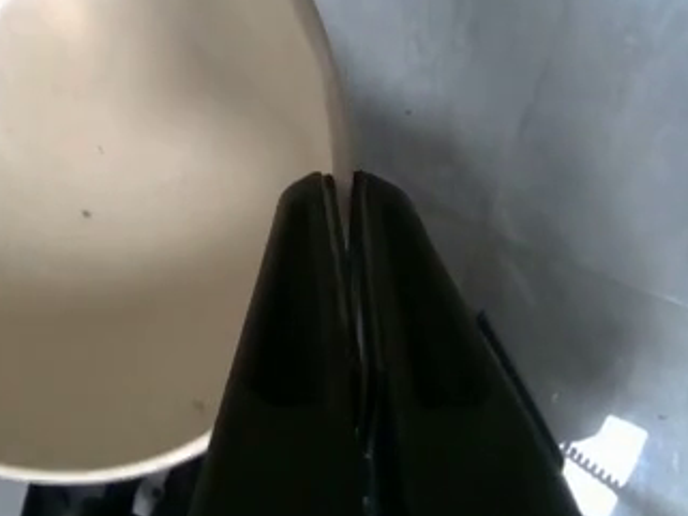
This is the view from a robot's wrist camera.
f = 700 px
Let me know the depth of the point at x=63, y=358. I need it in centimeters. 16.9 centimeters, roughly.
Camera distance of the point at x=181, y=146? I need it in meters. 0.180 meters.
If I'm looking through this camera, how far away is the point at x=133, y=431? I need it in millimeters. Maybe 152 millimeters.
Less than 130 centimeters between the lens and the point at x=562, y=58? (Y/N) Y.
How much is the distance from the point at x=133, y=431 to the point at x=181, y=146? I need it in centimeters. I get 7.2 centimeters.
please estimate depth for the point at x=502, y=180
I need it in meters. Estimated at 0.663 meters.
